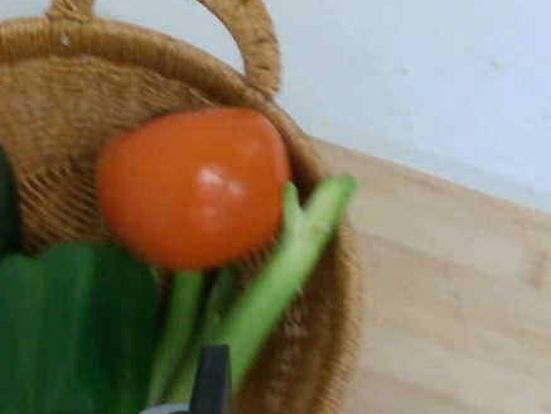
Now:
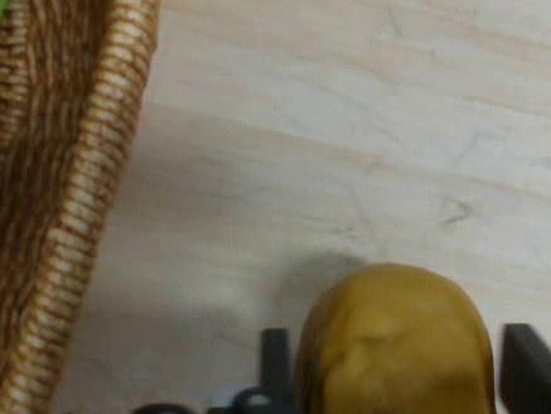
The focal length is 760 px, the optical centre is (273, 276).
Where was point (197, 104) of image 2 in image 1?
hidden
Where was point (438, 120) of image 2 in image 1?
[484, 378]
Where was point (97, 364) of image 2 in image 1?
out of view
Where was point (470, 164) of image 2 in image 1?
[502, 407]
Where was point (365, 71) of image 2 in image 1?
[441, 345]
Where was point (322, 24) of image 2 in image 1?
[417, 315]
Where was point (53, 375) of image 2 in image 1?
out of view
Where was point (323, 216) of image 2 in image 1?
out of view
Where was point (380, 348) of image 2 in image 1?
out of view
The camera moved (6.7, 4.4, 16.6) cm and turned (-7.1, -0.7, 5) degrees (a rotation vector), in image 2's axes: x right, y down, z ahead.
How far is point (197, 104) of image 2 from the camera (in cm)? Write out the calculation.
Match in image 1: hidden, so can't triangulate
Estimated depth ≈ 24.1 cm
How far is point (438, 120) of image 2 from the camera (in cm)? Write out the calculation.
Match in image 1: (484, 378)
Lens distortion: small
Without the rotation = (484, 378) rotated by (7.1, 0.7, -5) degrees = (496, 264)
Shift in y = 264 - 120 = 144 px
Pixels from centre = 264 - 276 = -12 px
Depth = (focal length * move down - pixels from centre * move ahead) / shift = (760 * 4.4 - (-12) * 16.6) / 144 = (3344 - (-199.2)) / 144 = 3543.2 / 144 = 24.6 cm
